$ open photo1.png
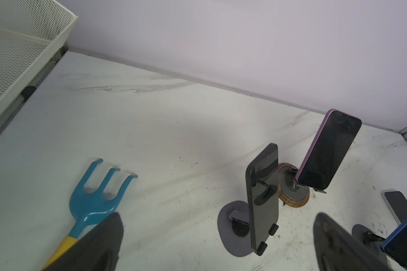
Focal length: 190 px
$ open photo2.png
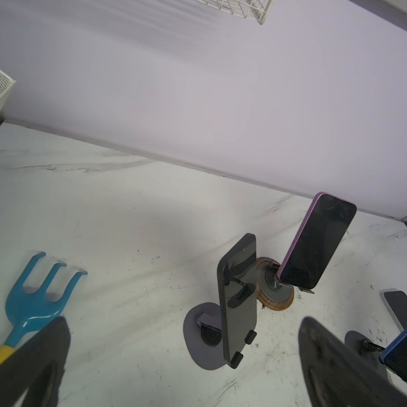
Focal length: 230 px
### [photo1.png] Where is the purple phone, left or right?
Right

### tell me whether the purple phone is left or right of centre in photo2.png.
Right

